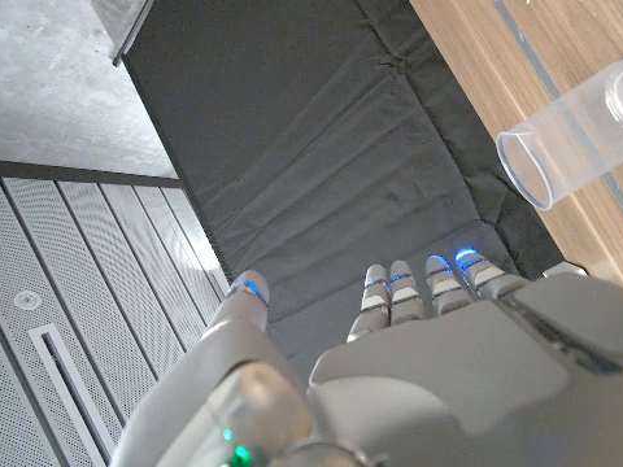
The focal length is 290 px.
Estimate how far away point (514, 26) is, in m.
0.325
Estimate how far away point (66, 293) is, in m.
1.177
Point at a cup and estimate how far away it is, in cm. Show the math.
Location: (611, 117)
Endpoints: (567, 93), (613, 166)
Size in pixels = sqrt((613 - 567)**2 + (166 - 93)**2) = 86 px
Real size ~ 6.5 cm
Depth = focal length * real size / size in pixels = 290 * 6.5 / 86 = 21.9 cm
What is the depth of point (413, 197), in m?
0.722
